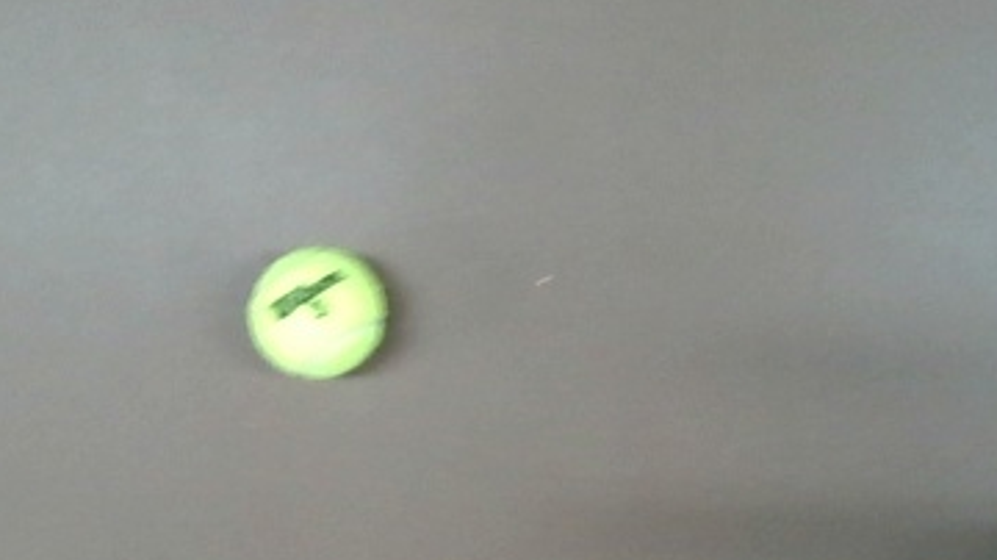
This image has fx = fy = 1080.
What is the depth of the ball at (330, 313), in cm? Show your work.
Real span ≈ 7.2 cm
Endpoints: (247, 313), (386, 313)
Span in pixels = 386 - 247 = 139 px
Distance = focal length * real span / span in pixels = 1080 * 7.2 / 139 = 55.9 cm
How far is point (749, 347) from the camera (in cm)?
59.3
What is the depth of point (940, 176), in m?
0.572
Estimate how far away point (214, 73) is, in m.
0.586
